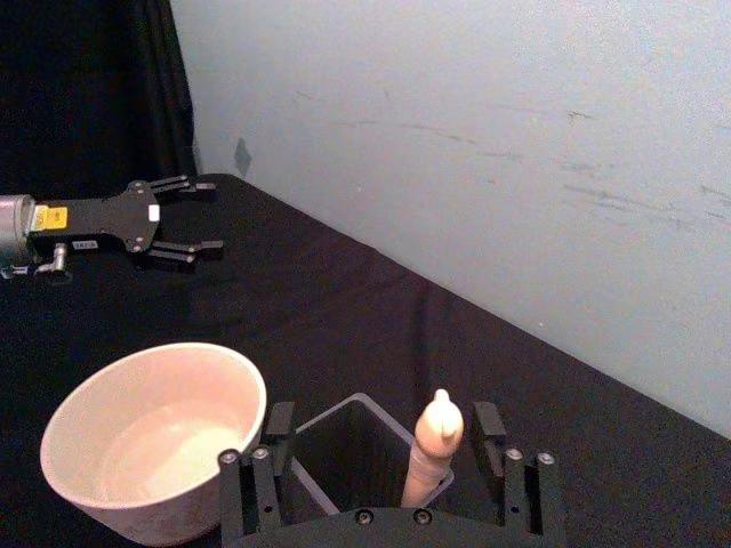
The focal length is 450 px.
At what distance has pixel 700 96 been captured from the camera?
302mm

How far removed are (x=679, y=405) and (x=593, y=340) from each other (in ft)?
0.273

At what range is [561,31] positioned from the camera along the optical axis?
0.354m

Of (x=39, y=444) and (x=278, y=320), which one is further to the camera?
(x=278, y=320)

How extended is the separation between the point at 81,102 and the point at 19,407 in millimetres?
697

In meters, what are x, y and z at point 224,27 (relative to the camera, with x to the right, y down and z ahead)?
(-0.228, -0.407, 0.736)

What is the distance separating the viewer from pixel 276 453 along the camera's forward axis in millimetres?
139

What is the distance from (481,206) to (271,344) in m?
0.259

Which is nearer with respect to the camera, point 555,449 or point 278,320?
point 555,449

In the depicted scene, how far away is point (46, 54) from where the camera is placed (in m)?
0.792

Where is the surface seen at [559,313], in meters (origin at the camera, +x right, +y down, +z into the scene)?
(0.193, 0.038, 0.440)

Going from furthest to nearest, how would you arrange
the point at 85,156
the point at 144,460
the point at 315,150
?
the point at 85,156 → the point at 315,150 → the point at 144,460

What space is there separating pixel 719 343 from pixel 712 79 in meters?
0.193

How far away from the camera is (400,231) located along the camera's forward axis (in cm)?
57.7

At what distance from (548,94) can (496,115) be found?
0.177 feet

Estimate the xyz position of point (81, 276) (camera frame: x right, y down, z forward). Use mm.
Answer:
(-357, 3, 566)

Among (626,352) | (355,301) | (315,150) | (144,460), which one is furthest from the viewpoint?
(315,150)

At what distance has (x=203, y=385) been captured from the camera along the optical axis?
341mm

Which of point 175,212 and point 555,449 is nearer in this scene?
point 555,449

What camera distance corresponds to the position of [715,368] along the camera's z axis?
350 mm

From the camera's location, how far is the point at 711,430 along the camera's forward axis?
1.159ft

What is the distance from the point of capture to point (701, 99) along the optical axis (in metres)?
0.302

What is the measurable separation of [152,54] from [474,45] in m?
0.713
